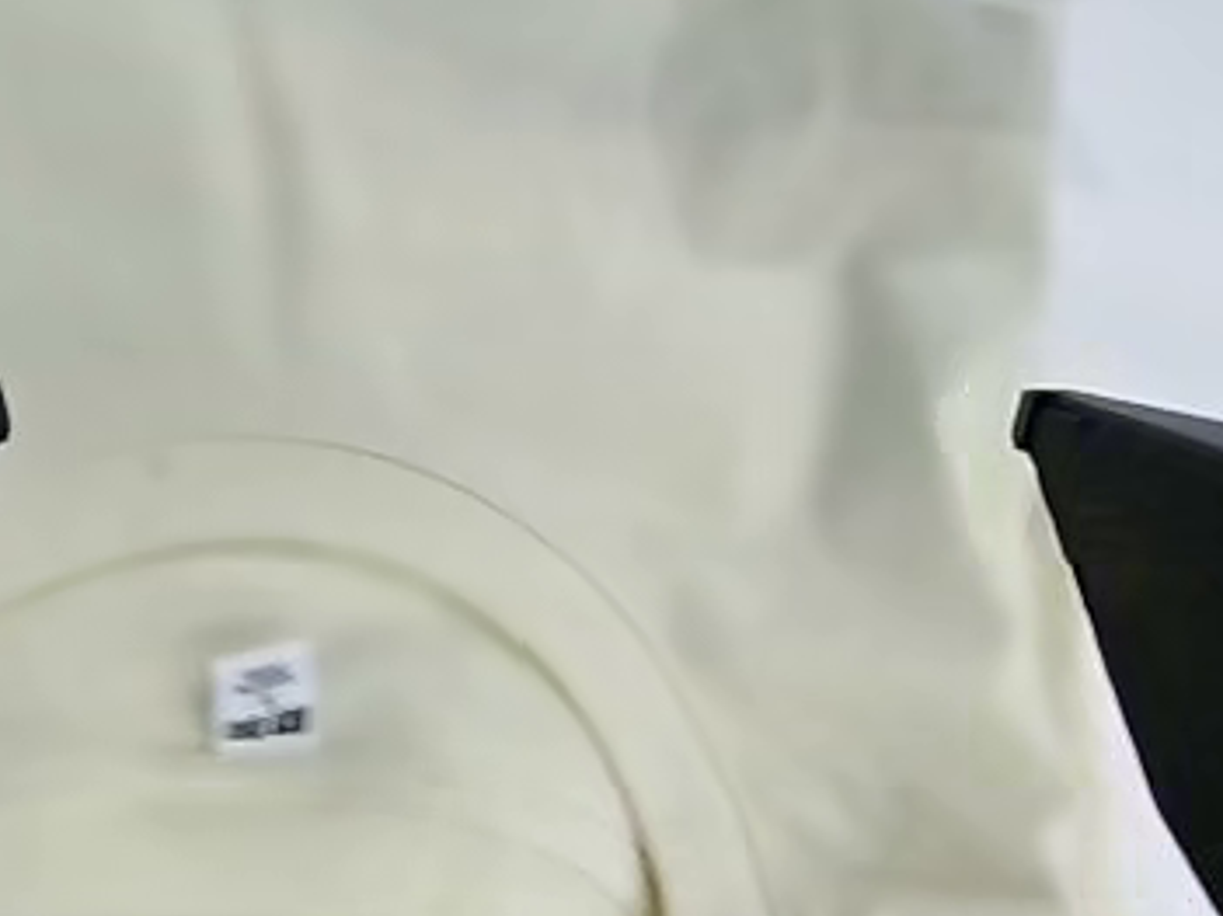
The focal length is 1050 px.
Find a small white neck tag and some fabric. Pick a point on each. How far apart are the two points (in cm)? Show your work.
Small white neck tag: at (263, 687), depth ≈ 16.6 cm
Fabric: at (489, 252), depth ≈ 20.4 cm
Gap across the image ≈ 7.9 cm
Depth gap = 20.4 − 16.6 = 3.8 cm
Total distance = √(gap across the image² + depth gap²) = √(7.9² + 3.8²) = 8.8 cm
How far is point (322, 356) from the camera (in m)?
0.186
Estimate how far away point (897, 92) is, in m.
0.254
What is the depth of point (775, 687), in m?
0.200
